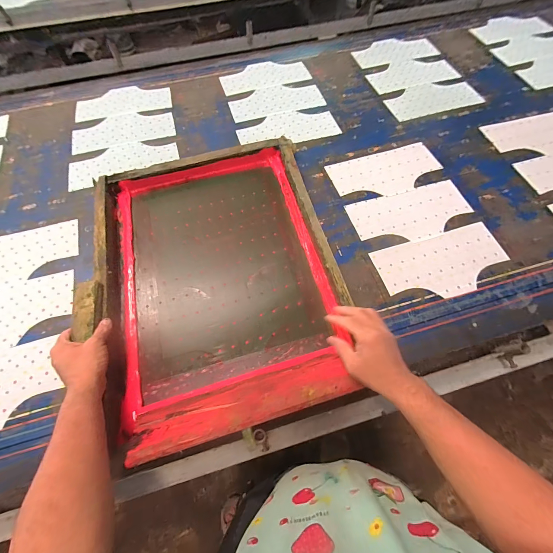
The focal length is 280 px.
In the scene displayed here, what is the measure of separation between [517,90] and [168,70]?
1.239m

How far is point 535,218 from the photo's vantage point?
723 mm

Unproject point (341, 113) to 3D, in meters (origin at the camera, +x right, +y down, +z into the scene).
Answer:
(0.207, -0.523, 0.914)

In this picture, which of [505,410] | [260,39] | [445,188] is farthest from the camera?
[505,410]

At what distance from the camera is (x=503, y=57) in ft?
3.513

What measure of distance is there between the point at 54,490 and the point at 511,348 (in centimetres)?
73.7

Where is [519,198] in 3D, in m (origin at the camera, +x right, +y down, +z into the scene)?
(0.636, -0.202, 0.748)

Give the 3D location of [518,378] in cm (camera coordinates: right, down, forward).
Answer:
(123.2, 52.2, 143.3)

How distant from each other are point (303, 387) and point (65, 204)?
78.6cm

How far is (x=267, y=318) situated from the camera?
597 millimetres

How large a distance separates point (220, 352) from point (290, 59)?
1.106 m

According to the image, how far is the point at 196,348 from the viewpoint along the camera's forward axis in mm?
566

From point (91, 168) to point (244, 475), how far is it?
1.400m

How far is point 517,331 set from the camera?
0.620 meters

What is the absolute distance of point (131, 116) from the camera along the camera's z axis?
0.930 metres

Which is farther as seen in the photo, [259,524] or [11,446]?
[11,446]

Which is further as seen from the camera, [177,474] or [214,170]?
[214,170]

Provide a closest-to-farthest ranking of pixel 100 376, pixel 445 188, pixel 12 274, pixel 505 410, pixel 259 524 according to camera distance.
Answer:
pixel 259 524 → pixel 100 376 → pixel 12 274 → pixel 445 188 → pixel 505 410

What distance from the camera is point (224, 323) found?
0.593 meters

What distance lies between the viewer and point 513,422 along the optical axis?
1.334 meters

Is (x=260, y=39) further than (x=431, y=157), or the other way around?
(x=260, y=39)

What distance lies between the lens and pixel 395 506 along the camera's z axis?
0.328m

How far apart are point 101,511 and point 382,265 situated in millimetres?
642
